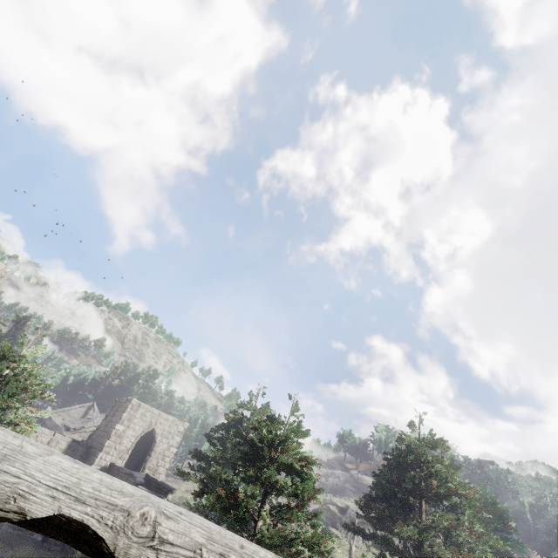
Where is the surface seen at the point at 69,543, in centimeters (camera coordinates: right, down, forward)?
(-152, 192, 203)

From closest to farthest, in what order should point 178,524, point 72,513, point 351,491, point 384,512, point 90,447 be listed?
point 72,513 → point 178,524 → point 384,512 → point 90,447 → point 351,491

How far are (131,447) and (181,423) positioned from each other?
4548 mm

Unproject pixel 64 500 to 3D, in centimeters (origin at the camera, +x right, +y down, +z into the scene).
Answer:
(-147, 152, 191)

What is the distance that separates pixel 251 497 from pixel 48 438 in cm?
2166

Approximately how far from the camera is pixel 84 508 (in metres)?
1.96

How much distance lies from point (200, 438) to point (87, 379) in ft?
92.9

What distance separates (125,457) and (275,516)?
1801cm

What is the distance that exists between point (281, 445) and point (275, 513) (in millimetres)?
2079

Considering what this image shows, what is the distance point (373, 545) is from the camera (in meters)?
36.9

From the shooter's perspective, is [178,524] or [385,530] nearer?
[178,524]

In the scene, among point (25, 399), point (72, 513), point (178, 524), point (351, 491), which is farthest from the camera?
point (351, 491)

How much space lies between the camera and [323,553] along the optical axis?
8742 millimetres

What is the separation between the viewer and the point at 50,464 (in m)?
1.96

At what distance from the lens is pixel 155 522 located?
2.21 metres

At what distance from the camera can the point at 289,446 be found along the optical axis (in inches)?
451

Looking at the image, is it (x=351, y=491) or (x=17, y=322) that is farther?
(x=351, y=491)

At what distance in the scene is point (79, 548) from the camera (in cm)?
203

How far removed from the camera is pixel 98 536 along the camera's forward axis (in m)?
1.97

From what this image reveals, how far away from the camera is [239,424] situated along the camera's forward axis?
1930 cm

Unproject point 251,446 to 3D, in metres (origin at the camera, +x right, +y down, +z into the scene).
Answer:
(-1.15, 7.00, 11.63)

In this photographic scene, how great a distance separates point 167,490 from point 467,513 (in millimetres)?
18915

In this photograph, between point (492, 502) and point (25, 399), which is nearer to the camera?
point (25, 399)
